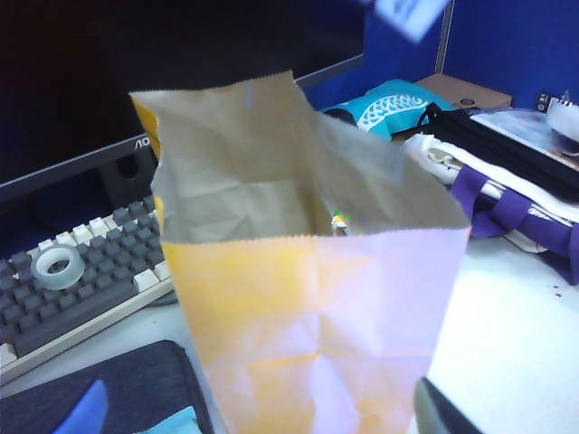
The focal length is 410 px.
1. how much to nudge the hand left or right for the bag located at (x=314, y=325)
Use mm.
My estimate is 15 mm right.
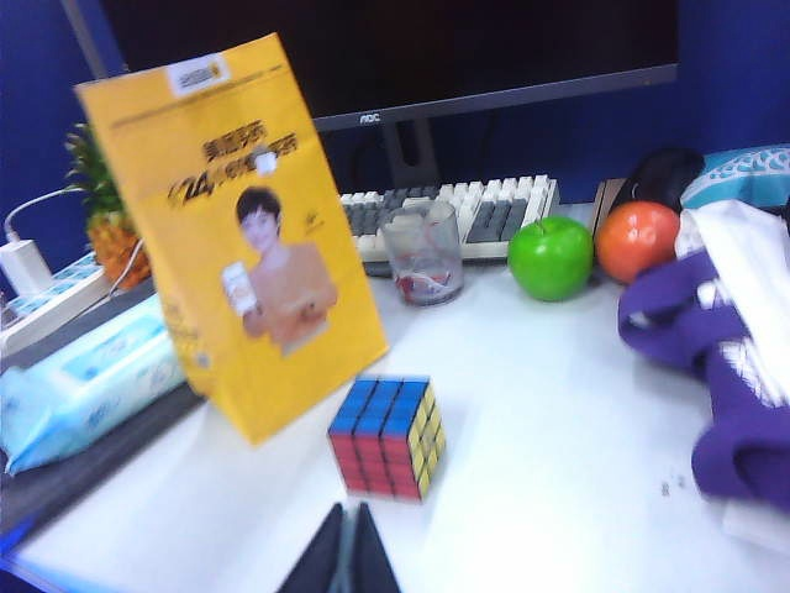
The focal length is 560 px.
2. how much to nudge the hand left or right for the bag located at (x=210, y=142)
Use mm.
My estimate is 131 mm left.
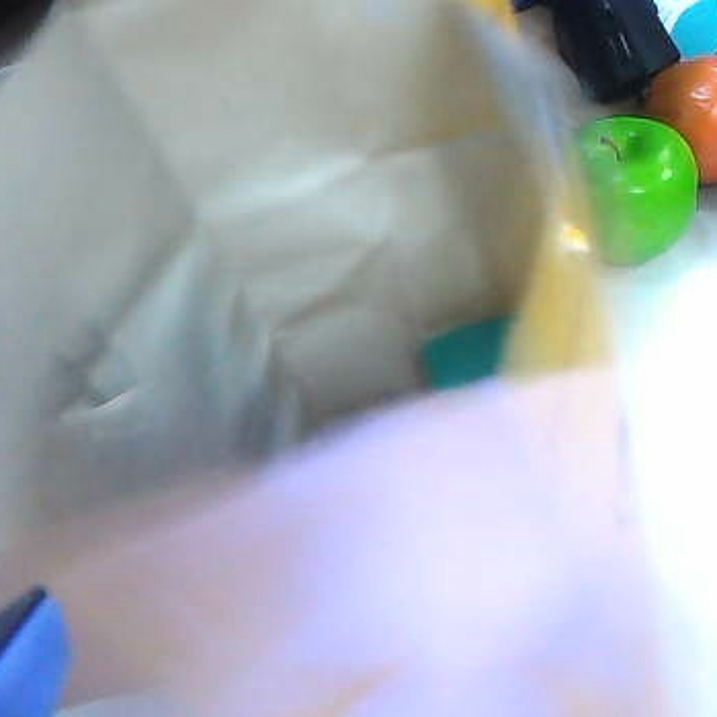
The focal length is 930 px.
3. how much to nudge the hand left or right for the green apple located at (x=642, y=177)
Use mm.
My estimate is 81 mm right.
